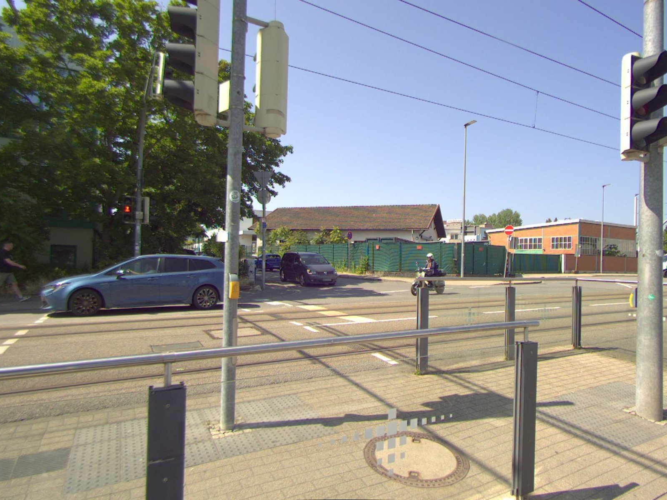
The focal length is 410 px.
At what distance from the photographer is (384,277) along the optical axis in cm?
2387

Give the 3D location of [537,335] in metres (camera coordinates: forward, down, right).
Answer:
(6.74, 1.37, 3.40)

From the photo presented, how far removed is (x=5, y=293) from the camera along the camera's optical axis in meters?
12.1

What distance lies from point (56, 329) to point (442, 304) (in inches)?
338

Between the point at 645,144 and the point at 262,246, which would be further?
the point at 262,246

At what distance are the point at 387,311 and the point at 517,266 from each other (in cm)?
3358

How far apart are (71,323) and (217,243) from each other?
19.6 feet

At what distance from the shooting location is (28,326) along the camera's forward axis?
715cm

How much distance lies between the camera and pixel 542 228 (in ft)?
160

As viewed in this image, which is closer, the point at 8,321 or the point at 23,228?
the point at 8,321

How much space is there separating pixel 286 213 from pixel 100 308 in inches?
1705

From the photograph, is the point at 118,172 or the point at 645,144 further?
the point at 118,172

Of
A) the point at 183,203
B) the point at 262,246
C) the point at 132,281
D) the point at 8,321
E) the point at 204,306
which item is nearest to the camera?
the point at 8,321

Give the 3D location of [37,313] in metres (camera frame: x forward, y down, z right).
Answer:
(9.72, 1.41, -6.85)

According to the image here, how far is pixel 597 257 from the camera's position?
4390cm

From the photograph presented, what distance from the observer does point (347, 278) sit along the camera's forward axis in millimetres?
23246

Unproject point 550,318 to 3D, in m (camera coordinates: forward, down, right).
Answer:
(8.61, 1.41, 4.64)

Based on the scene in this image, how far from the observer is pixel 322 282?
2051cm

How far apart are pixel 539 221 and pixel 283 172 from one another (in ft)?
121

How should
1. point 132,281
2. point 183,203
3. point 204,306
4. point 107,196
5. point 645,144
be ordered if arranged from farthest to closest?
point 183,203, point 107,196, point 204,306, point 132,281, point 645,144

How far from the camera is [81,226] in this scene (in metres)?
19.1

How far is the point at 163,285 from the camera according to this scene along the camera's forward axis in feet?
34.4

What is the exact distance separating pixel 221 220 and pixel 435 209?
48.3m
